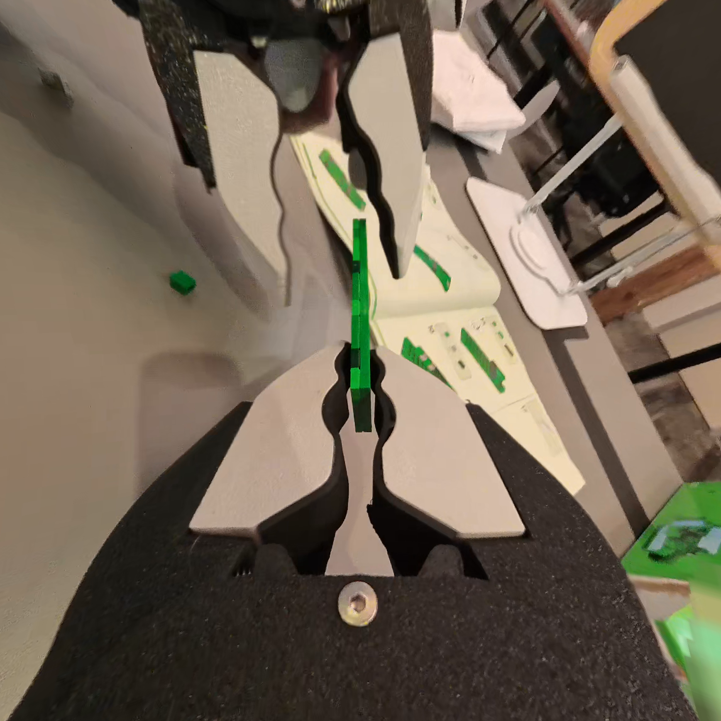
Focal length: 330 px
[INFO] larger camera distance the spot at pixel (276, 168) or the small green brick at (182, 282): The spot at pixel (276, 168)
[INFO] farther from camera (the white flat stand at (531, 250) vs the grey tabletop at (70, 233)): The white flat stand
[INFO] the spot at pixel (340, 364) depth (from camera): 11 cm
